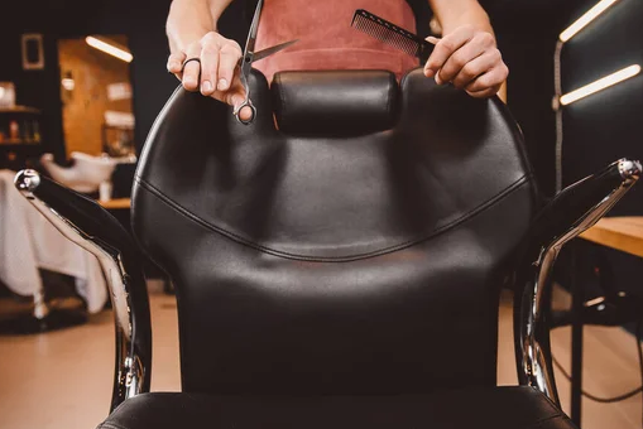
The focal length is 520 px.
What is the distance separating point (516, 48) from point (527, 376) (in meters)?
4.83

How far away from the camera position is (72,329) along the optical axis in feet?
12.1

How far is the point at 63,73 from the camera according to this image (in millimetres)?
7825

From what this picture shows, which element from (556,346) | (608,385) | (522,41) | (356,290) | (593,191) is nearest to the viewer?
(593,191)

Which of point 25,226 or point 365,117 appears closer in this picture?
point 365,117

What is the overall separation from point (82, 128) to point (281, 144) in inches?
331

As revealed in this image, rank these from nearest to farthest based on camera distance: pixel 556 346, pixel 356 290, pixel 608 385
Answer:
pixel 356 290
pixel 608 385
pixel 556 346

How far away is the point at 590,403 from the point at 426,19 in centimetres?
314

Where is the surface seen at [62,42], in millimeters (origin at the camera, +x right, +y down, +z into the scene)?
(-3975, -2649, 7894)

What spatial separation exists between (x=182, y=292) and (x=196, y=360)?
113mm

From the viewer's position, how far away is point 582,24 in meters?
3.42

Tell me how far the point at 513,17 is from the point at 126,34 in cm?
397

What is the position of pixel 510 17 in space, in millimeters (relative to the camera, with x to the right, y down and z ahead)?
(1793, -1870, 4810)

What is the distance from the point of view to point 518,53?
16.2 feet

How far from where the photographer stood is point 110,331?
12.0 feet

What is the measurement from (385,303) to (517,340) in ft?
0.70

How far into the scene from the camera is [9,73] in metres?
6.12

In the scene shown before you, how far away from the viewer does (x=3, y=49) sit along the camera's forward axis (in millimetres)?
6136

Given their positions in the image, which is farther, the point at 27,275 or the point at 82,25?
the point at 82,25

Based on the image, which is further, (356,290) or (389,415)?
(356,290)

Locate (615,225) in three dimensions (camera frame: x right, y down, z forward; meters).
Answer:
(0.75, 0.03, 1.30)

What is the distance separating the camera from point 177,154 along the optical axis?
0.84 meters

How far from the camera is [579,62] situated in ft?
12.6
